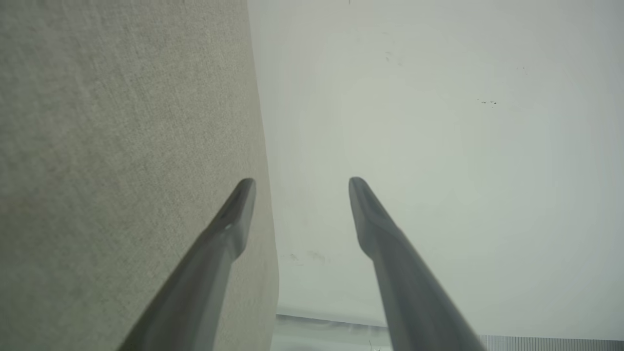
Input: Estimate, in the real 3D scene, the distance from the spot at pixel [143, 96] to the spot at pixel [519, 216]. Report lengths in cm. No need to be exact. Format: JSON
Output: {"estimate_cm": 95}
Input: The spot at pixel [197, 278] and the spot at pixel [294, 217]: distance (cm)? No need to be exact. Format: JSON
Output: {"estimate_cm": 75}
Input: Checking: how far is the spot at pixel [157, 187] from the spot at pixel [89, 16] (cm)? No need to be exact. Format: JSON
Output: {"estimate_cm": 9}
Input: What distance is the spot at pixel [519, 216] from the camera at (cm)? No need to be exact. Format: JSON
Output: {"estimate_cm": 70}
